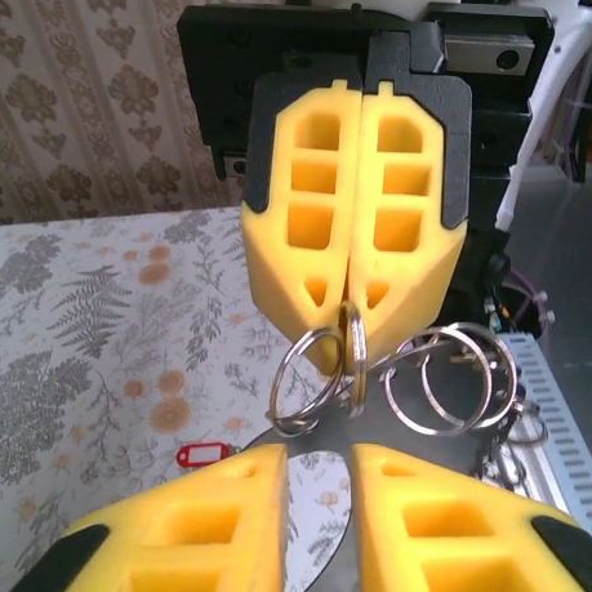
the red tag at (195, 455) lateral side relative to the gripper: left
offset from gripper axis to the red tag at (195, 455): left: 0.109 m, down: 0.275 m
